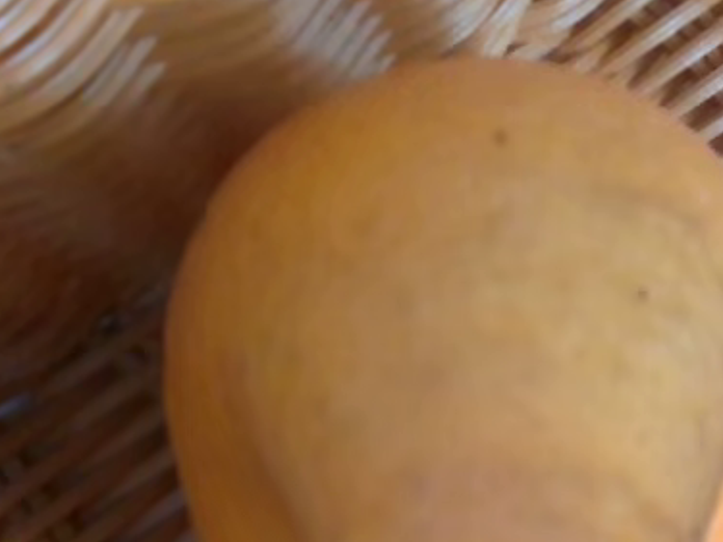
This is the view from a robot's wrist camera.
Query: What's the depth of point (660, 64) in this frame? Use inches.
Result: 7.0 in
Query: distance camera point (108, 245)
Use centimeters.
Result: 14.9 cm
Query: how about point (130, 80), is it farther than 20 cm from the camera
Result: no
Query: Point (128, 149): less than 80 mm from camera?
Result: no
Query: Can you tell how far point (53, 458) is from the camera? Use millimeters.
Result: 164 mm
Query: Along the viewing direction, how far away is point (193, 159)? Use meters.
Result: 0.142 m
